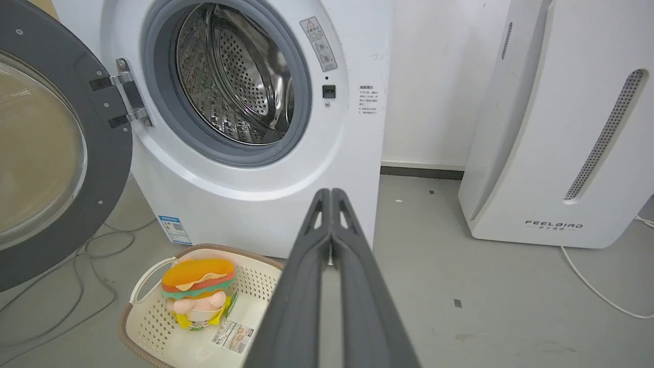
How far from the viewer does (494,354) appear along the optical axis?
50.0cm

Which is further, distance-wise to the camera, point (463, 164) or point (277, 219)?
point (463, 164)

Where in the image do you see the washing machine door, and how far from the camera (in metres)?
[45, 153], 0.396 metres

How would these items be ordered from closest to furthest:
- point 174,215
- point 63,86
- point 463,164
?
point 63,86 < point 174,215 < point 463,164

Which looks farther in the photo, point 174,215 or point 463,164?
point 463,164

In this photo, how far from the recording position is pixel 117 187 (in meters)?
0.501

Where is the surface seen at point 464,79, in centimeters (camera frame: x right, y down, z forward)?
(44.8, -32.7, 79.8)

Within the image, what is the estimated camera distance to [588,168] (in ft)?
1.780

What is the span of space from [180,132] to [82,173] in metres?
0.187

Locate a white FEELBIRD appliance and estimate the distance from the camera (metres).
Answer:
(556, 128), 0.508 metres

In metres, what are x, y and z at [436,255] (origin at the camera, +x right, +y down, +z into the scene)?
(0.320, 0.212, 0.718)

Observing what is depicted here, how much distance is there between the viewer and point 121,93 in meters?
0.483

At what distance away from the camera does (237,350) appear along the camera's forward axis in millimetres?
529

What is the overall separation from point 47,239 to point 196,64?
0.562 meters

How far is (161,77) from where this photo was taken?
19.60 inches

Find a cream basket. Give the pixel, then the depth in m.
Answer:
(153, 317), 0.513 m

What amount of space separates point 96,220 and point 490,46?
1.090m

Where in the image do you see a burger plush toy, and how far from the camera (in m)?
[198, 291], 0.511 m

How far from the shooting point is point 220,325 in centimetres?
56.8

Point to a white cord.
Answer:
[610,303]

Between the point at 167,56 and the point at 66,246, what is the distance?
0.407 metres

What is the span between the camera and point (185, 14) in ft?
1.428
